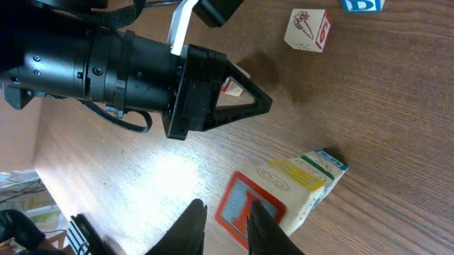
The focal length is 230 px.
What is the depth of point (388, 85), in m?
0.197
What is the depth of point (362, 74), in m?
0.208
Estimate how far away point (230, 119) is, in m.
0.211
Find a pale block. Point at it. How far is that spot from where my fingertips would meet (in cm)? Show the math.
Where the fingertips would meet: at (224, 211), depth ≈ 9.5 cm
Pale block: at (309, 22), depth ≈ 20.6 cm
Forward = object depth - fingertip depth = 20.6 - 9.5 = 11.1 cm
Right of the fingertips ≈ 7.7 cm
Down from the fingertips ≈ -12.9 cm
Total distance = sqrt(forward^2 + right^2 + down^2) = sqrt(11.1^2 + 7.7^2 + (-12.9)^2) = 18.7 cm
